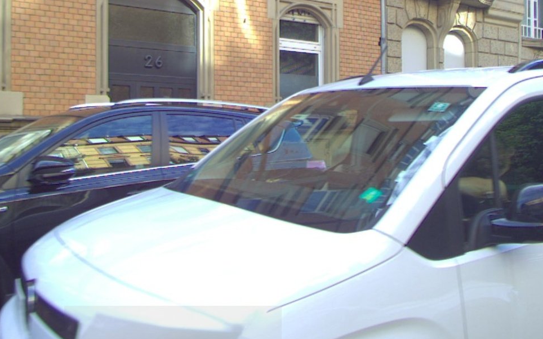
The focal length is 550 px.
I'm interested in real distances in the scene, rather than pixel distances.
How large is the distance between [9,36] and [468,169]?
6493mm

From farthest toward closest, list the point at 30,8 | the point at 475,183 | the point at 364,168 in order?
the point at 30,8 → the point at 364,168 → the point at 475,183

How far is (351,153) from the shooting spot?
3.82m

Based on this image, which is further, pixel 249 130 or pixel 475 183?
pixel 249 130

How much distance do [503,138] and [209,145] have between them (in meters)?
1.47

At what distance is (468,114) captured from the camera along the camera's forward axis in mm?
2120

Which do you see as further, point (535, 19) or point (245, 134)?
point (535, 19)

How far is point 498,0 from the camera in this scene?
12695 millimetres

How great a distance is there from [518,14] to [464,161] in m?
12.6

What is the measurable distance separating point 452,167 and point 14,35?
21.4 feet

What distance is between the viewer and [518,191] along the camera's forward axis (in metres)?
2.25

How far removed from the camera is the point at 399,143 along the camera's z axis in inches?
133

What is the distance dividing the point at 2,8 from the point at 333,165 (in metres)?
5.37

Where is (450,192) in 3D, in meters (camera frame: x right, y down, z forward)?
(0.72, 0.09, 2.31)

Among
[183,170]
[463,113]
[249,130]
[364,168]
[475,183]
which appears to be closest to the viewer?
[463,113]

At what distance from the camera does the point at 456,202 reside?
2728mm

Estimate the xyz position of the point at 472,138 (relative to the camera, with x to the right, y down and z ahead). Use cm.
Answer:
(74, -12, 211)

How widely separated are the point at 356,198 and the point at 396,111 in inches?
38.7

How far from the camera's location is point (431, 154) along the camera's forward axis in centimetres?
203

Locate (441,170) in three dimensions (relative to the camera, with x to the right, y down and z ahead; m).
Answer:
(0.58, 0.00, 1.97)

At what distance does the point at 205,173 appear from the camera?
121 inches

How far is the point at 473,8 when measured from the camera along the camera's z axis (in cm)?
1235

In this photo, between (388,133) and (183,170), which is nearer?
(183,170)
